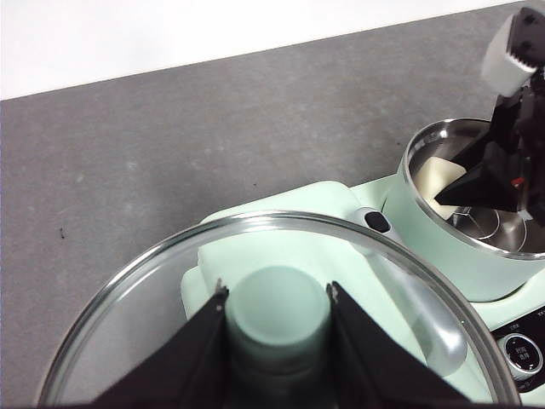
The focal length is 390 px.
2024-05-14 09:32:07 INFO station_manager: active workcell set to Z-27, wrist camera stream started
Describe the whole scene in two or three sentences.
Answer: A round glass lid with a metal rim and a pale green knob is in the foreground, with dark gripper fingers around the knob. Behind it is a mint green cooking appliance with a round metal-lined pot on a dark tabletop. A black gripper with a white tip reaches into the pot from the right, near a cream-coloured item.
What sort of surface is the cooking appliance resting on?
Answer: A dark grey-brown tabletop
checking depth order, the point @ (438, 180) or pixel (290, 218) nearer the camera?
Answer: Pixel (290, 218)
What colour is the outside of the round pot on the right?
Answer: The outside of the pot is pale mint green.
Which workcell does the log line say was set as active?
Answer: The active workcell was set to Z-27.
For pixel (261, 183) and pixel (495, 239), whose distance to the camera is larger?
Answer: Pixel (261, 183)
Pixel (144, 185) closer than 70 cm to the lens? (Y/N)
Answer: Y
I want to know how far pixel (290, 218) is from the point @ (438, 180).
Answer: 21.6 cm
